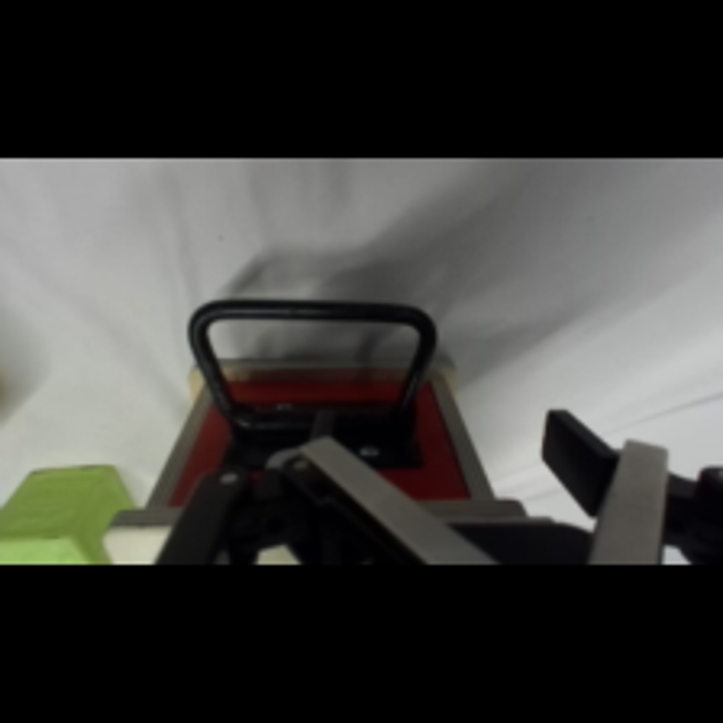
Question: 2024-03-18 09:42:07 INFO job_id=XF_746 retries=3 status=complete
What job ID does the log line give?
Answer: The job ID is XF_746.

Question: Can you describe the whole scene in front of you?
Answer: A red panel with a greyish frame and a black loop handle sits in front of a wrinkled white cloth. A bright green object is at the lower left. Black and grey gripper parts reach in from the bottom and lower right.

Question: Can you estimate how far the spot at pixel column 556, row 324 is from the point located at column 443, row 472? In centimetres, please. Tell me briefly.
Answer: roughly 11.8 cm

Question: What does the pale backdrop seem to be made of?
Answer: It seems to be made of fabric.

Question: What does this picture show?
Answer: It shows a red, grey-framed object with a black handle against a white cloth, with gripper parts in the foreground and something green to the left.

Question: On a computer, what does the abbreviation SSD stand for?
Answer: Solid-state drive

